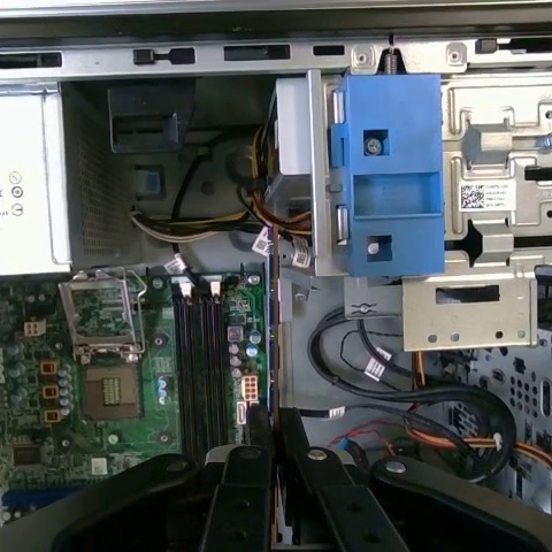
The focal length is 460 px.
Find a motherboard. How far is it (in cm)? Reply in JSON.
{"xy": [74, 413], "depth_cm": 34.2}
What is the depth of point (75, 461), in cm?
34.5
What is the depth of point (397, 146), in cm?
18.4
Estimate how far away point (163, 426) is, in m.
0.345
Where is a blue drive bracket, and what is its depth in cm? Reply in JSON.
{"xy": [388, 143], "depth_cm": 18.5}
